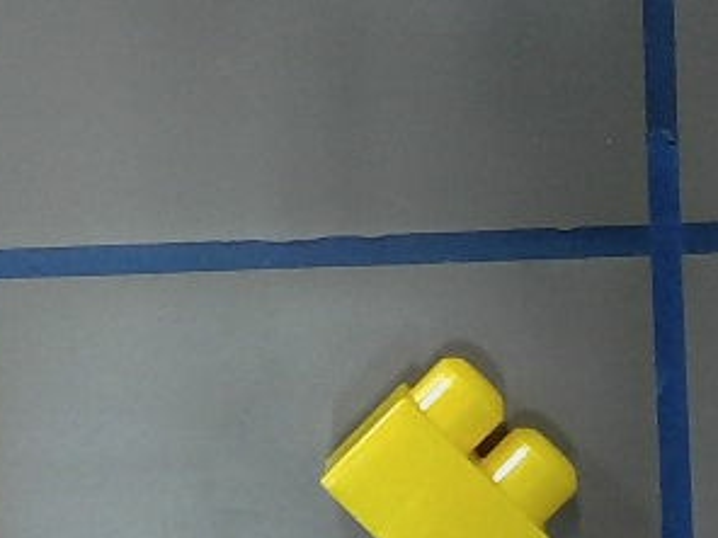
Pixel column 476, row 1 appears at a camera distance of 0.367 m.
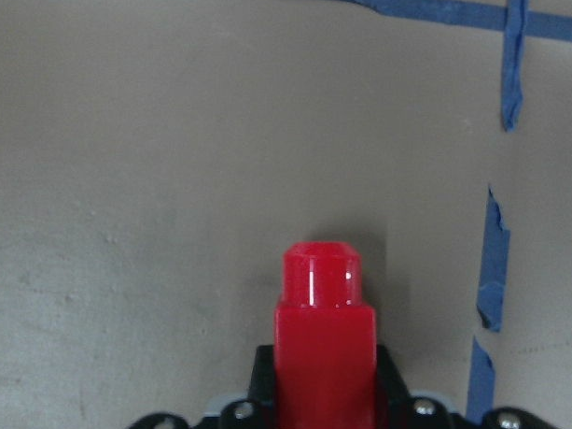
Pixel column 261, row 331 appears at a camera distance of 0.164 m.
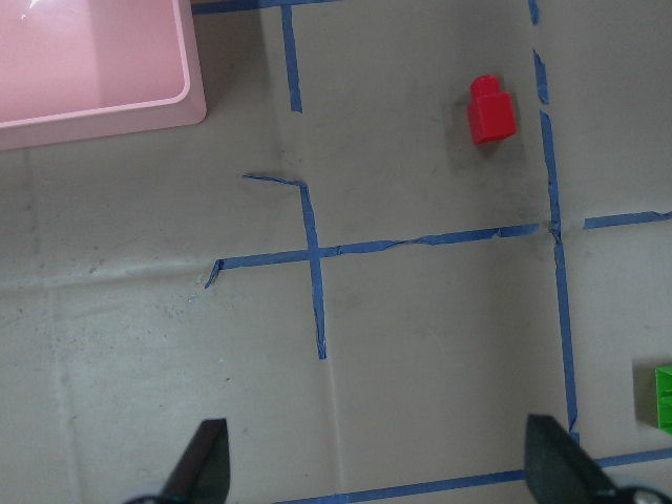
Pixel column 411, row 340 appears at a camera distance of 0.475 m.
